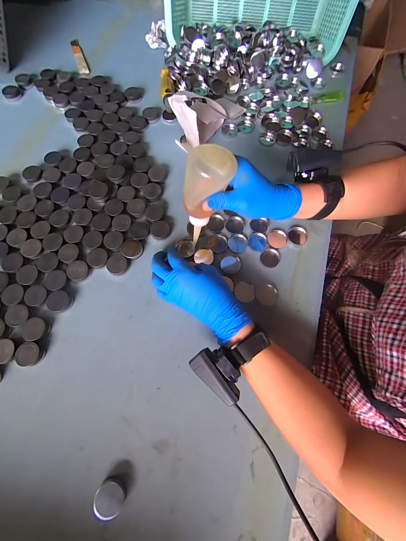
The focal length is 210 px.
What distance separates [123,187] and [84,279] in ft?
0.591

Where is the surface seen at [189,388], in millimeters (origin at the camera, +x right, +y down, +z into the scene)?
(-19, 166, 297)

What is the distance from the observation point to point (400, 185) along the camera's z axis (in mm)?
308

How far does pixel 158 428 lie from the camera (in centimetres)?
28.1

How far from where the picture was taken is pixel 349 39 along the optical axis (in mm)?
576

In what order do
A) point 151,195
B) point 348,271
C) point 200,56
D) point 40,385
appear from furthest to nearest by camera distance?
point 200,56
point 348,271
point 151,195
point 40,385

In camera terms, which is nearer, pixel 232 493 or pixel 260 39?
pixel 232 493

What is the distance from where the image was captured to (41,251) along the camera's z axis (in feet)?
1.133

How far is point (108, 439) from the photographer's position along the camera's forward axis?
274 millimetres

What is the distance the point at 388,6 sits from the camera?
1.171 m

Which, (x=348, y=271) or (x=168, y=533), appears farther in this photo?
(x=348, y=271)

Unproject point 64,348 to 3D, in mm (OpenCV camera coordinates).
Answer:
(-203, 115, 310)

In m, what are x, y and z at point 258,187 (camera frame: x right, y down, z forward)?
(0.072, -0.107, 0.272)

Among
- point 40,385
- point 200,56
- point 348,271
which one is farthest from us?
point 200,56

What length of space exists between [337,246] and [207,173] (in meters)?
0.374

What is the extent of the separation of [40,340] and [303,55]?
0.812 metres

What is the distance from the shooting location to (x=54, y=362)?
0.304 meters

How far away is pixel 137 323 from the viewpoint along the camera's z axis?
327 mm

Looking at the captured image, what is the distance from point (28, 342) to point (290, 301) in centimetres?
39.5

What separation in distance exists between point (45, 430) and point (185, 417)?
184mm

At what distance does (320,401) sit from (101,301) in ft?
1.075

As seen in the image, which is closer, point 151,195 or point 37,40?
point 151,195

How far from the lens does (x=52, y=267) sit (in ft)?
1.109
